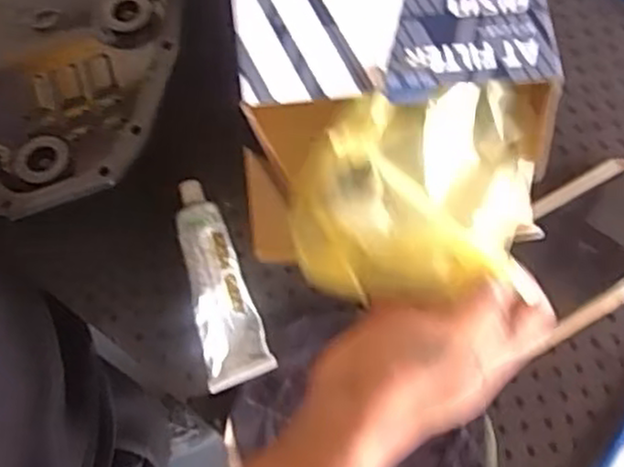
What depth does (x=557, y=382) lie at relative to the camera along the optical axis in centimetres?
51.1

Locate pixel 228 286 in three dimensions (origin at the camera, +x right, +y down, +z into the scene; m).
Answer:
(-0.058, 0.035, 0.496)

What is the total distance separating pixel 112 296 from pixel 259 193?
128 mm

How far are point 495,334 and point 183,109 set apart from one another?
0.923ft

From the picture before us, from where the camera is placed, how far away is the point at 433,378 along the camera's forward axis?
0.365 meters

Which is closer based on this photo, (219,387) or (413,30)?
(413,30)

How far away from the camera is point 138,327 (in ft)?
1.657

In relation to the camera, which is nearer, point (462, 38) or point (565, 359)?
point (462, 38)

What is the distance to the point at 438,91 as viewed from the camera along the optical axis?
1.409 ft

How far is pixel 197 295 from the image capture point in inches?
19.41

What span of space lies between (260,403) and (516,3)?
1.013ft

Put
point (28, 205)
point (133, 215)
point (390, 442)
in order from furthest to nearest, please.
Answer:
point (133, 215), point (28, 205), point (390, 442)

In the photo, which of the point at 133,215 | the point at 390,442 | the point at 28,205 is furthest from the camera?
the point at 133,215

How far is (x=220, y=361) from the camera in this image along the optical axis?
493 millimetres

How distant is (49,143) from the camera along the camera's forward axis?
499 millimetres

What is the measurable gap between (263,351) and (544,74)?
257mm

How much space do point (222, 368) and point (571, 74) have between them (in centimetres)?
34.8

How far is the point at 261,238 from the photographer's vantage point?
490 millimetres

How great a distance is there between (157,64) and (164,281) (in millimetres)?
156

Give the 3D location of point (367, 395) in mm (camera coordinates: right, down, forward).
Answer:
(27, 80, 372)

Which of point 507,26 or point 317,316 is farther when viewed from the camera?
point 317,316

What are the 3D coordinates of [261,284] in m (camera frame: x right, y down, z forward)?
(-0.037, 0.036, 0.519)

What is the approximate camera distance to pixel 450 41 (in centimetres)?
43.7
